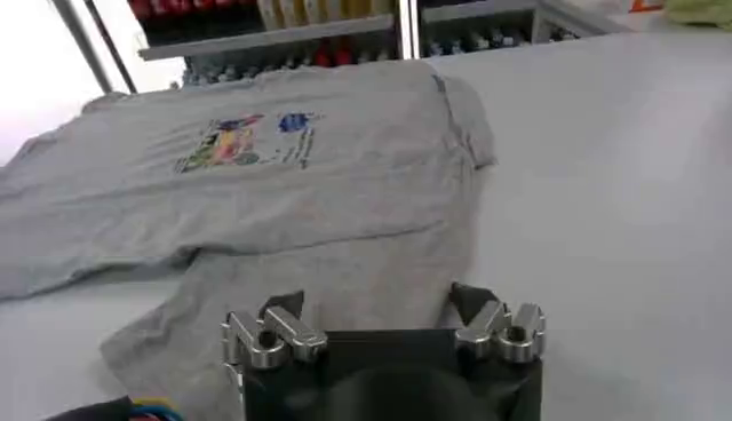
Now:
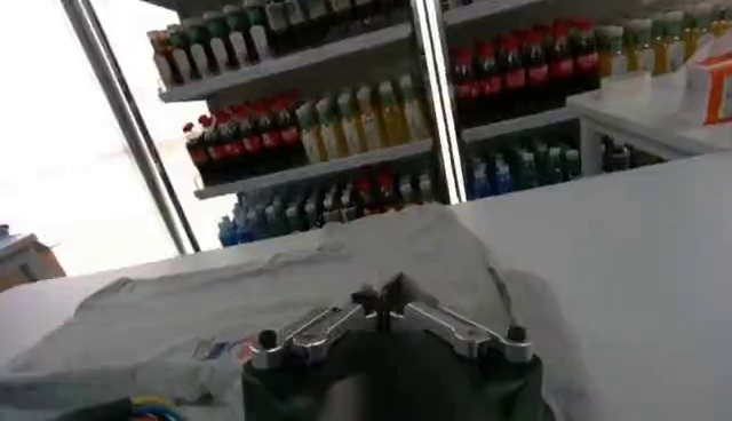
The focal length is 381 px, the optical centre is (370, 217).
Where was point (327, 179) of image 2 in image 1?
[282, 52]
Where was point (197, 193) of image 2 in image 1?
[141, 53]
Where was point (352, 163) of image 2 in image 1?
[311, 33]
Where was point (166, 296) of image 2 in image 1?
[132, 122]
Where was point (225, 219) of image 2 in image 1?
[174, 85]
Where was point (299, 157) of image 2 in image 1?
[254, 22]
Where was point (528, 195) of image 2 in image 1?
[469, 56]
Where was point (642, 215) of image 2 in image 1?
[553, 73]
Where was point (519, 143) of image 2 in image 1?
[476, 31]
